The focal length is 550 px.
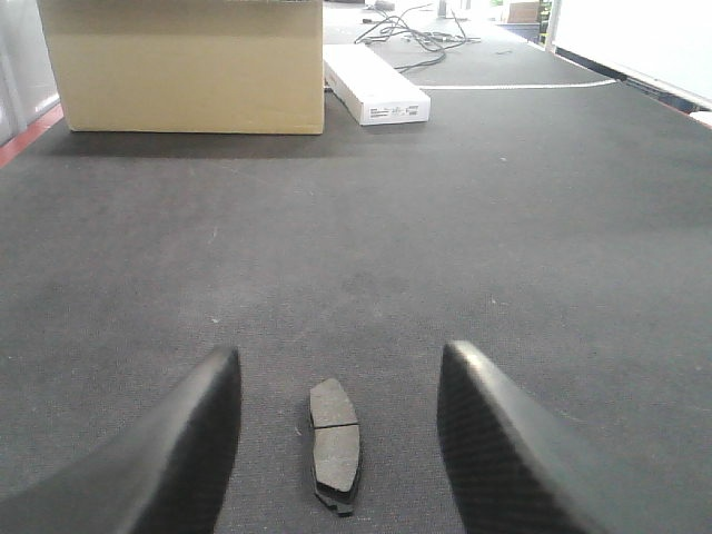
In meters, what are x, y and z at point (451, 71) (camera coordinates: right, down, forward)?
(0.289, -0.462, 1.485)

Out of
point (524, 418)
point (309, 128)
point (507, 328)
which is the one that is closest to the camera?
point (524, 418)

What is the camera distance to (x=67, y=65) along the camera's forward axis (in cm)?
92.3

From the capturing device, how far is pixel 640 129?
3.475 ft

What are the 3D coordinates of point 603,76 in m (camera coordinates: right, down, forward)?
(0.678, -0.437, 1.446)

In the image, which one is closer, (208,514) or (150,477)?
(150,477)

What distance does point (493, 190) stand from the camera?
805 millimetres

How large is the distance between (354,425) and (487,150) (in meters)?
0.667

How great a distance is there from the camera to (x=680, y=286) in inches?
23.26

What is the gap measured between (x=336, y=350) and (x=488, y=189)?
0.424 meters

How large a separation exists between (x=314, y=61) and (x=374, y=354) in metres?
0.616

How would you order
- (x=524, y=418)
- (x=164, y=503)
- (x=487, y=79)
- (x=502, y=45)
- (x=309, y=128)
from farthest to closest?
(x=502, y=45) → (x=487, y=79) → (x=309, y=128) → (x=524, y=418) → (x=164, y=503)

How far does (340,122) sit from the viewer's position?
1.077 m

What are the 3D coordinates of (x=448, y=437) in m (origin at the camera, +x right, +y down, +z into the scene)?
(0.022, 0.041, 0.115)

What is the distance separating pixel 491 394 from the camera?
0.310ft

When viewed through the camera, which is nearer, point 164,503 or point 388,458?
point 164,503

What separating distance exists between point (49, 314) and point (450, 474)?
51.8 cm

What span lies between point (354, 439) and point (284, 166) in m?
0.562

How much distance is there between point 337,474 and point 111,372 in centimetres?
21.9

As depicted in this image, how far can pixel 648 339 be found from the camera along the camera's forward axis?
511 mm

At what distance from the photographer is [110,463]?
72 mm

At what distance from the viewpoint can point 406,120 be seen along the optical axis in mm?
1076
